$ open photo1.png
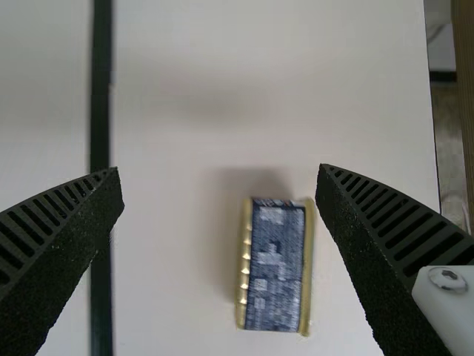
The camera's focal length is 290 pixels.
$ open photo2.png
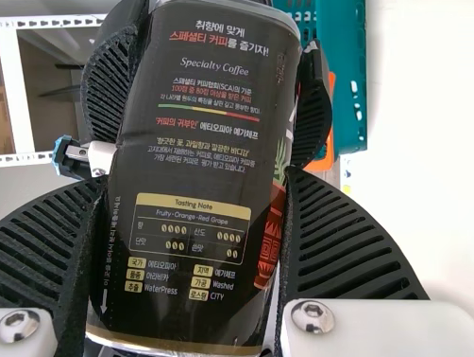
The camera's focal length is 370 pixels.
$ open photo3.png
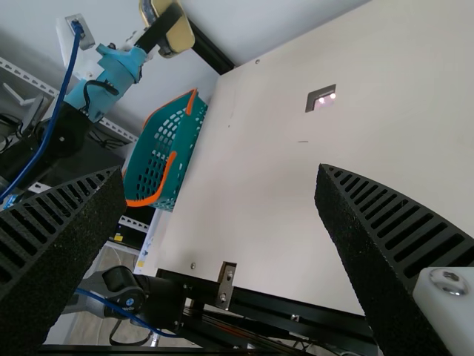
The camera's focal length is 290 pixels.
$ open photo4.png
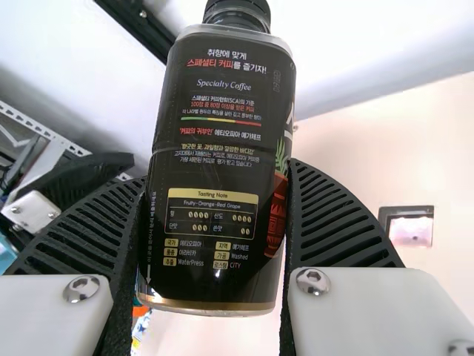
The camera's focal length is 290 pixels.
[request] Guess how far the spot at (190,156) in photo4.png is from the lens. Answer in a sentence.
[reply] It's about 10.0 centimetres away.
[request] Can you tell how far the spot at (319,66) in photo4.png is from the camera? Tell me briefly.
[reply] Roughly 50.7 centimetres from the viewpoint.
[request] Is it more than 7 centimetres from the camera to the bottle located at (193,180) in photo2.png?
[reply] yes
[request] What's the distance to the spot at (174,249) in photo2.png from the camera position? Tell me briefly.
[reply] Roughly 9.6 centimetres.
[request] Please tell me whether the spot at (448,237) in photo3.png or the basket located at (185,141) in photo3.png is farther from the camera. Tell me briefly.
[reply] the basket located at (185,141) in photo3.png
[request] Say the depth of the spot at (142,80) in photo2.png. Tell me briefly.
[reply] Maybe 10.6 centimetres.
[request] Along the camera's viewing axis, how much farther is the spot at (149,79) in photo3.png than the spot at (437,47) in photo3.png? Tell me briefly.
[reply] Approximately 67.3 centimetres.
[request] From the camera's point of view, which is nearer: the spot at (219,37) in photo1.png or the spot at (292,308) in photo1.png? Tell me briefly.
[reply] Looks like the spot at (292,308) in photo1.png.
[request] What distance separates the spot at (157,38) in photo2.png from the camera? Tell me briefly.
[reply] About 10.7 centimetres from the camera.
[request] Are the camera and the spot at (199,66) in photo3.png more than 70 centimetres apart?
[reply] yes
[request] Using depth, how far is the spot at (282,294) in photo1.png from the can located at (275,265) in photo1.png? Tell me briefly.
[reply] Approximately 1.9 centimetres.
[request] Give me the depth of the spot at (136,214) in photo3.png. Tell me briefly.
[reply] Estimated at 143.9 centimetres.
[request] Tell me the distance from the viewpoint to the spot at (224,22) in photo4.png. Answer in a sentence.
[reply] It's roughly 12.6 centimetres from the lens.
